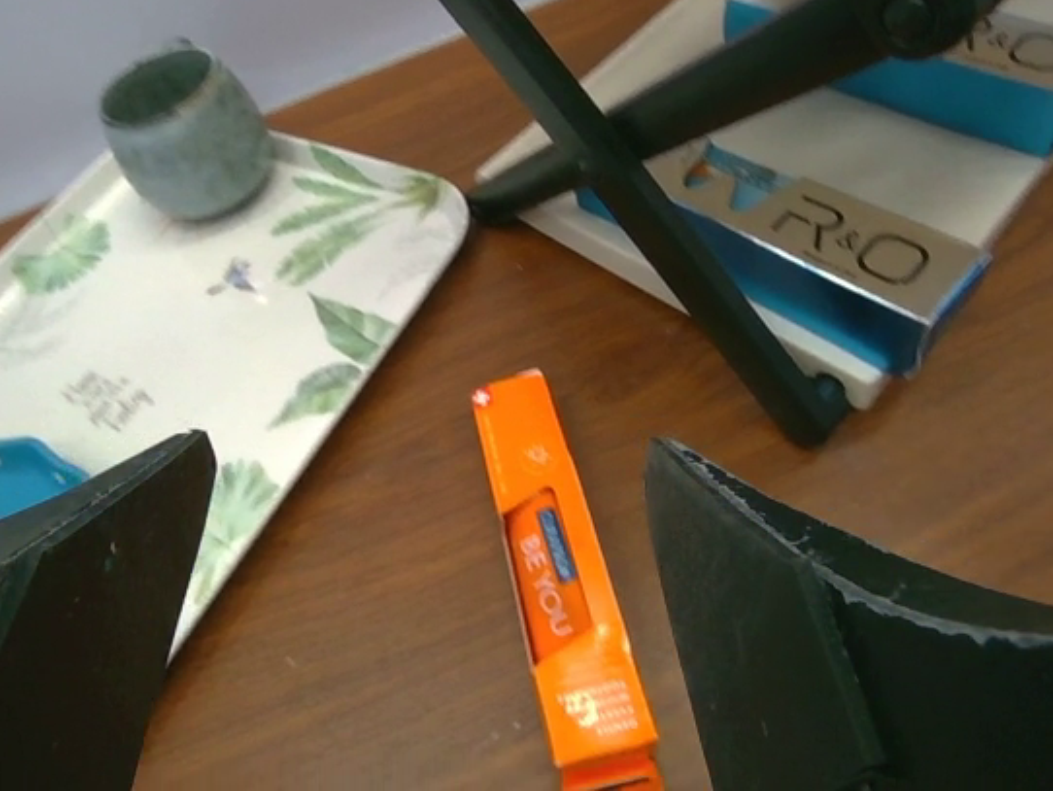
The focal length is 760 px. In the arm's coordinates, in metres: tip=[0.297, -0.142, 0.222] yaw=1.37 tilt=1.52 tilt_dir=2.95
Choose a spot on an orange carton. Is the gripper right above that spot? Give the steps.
Orange carton: pixel (599, 722)
Going straight down, the gripper lands at: (549, 680)
Gap right in the image ≈ 0.017 m
Gap up in the image ≈ -0.015 m
Image right, in the arm's axes = (cos(yaw), sin(yaw)) = (cos(1.37), sin(1.37)) = (0.199, 0.980)
Image up, in the arm's axes = (-sin(yaw), cos(yaw)) = (-0.980, 0.199)
Move = gap right × image right + gap up × image up = 0.017 × (0.199, 0.980) + (-0.015) × (-0.980, 0.199) = (0.018, 0.014) m
Goal = tip + move = (0.297, -0.142) + (0.018, 0.014) = (0.315, -0.128) m
Distance to move = √(0.018² + 0.014²) = 0.023 m
Lined up (within 0.02 m)? 0.023 ≥ 0.02, so no
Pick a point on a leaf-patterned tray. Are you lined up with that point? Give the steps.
Leaf-patterned tray: pixel (125, 325)
Going straight down, the gripper lands at: (549, 680)
Gap right in the image ≈ -0.250 m
Gap up in the image ≈ 0.225 m
Image right, in the arm's axes = (cos(yaw), sin(yaw)) = (cos(1.37), sin(1.37)) = (0.199, 0.980)
Image up, in the arm's axes = (-sin(yaw), cos(yaw)) = (-0.980, 0.199)
Move = gap right × image right + gap up × image up = -0.250 × (0.199, 0.980) + 0.225 × (-0.980, 0.199) = (-0.270, -0.200) m
Goal = tip + move = (0.297, -0.142) + (-0.270, -0.200) = (0.027, -0.342) m
Distance to move = √((-0.270)² + (-0.200)²) = 0.336 m
Lined up (within 0.02 m)? 0.336 ≥ 0.02, so no
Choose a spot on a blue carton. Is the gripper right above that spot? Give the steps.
Blue carton: pixel (974, 102)
Going straight down, the gripper lands at: (549, 680)
Gap right in the image ≈ 0.237 m
Gap up in the image ≈ 0.247 m
Image right, in the arm's axes = (cos(yaw), sin(yaw)) = (cos(1.37), sin(1.37)) = (0.199, 0.980)
Image up, in the arm's axes = (-sin(yaw), cos(yaw)) = (-0.980, 0.199)
Move = gap right × image right + gap up × image up = 0.237 × (0.199, 0.980) + 0.247 × (-0.980, 0.199) = (-0.195, 0.281) m
Goal = tip + move = (0.297, -0.142) + (-0.195, 0.281) = (0.102, 0.139) m
Distance to move = √((-0.195)² + 0.281²) = 0.342 m
Lined up (within 0.02 m)? 0.342 ≥ 0.02, so no
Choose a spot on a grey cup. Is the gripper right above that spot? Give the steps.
Grey cup: pixel (189, 140)
Going straight down, the gripper lands at: (549, 680)
Gap right in the image ≈ -0.184 m
Gap up in the image ≈ 0.298 m
Image right, in the arm's axes = (cos(yaw), sin(yaw)) = (cos(1.37), sin(1.37)) = (0.199, 0.980)
Image up, in the arm's axes = (-sin(yaw), cos(yaw)) = (-0.980, 0.199)
Move = gap right × image right + gap up × image up = -0.184 × (0.199, 0.980) + 0.298 × (-0.980, 0.199) = (-0.329, -0.121) m
Goal = tip + move = (0.297, -0.142) + (-0.329, -0.121) = (-0.032, -0.263) m
Distance to move = √((-0.329)² + (-0.121)²) = 0.351 m
Lined up (within 0.02 m)? 0.351 ≥ 0.02, so no
